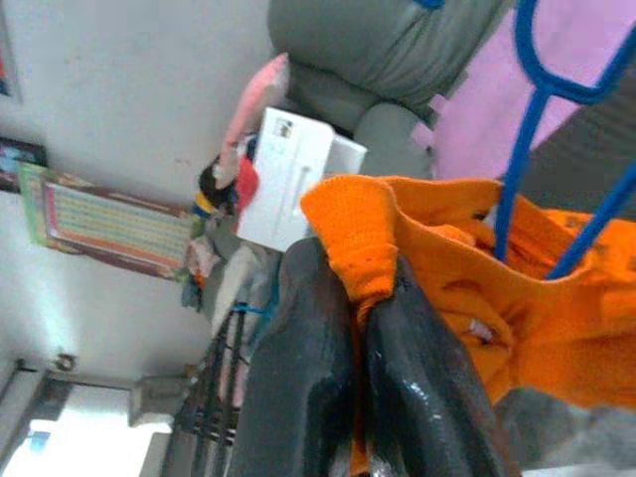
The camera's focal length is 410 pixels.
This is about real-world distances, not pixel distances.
* **straight-line distance the point at (376,332) to the point at (352,349):** 5 mm.
* **farther item, the point at (360,441) vs the point at (328,132):** The point at (328,132).
* **shallower of the point at (376,332) and the point at (593,434):** The point at (376,332).
* **viewer distance to the point at (352,349):** 63 mm.
* **distance from the point at (593,434) to the point at (360,441):** 1057 mm.
